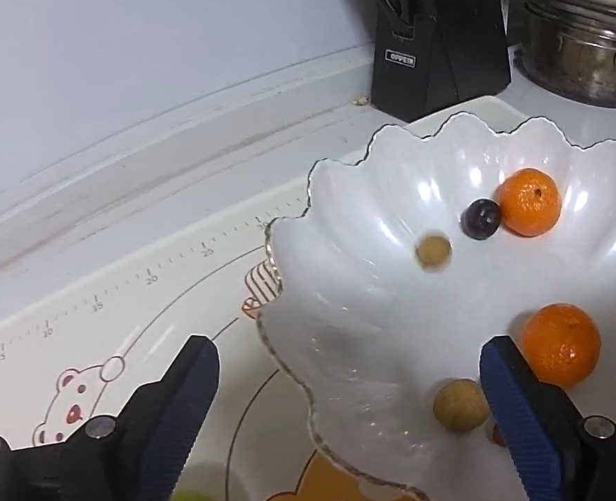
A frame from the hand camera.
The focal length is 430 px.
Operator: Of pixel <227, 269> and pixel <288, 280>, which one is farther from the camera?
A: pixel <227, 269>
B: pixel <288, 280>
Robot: A: pixel <227, 269>
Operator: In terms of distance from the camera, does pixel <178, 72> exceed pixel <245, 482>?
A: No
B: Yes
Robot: B: Yes
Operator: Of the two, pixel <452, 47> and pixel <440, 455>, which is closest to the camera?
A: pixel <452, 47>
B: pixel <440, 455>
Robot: B: pixel <440, 455>
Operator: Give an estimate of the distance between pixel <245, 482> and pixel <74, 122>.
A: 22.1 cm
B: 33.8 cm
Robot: B: 33.8 cm
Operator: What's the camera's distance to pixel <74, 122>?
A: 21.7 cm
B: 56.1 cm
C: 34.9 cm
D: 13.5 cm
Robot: C: 34.9 cm
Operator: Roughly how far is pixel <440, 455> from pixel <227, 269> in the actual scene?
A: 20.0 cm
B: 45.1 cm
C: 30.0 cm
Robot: A: 20.0 cm
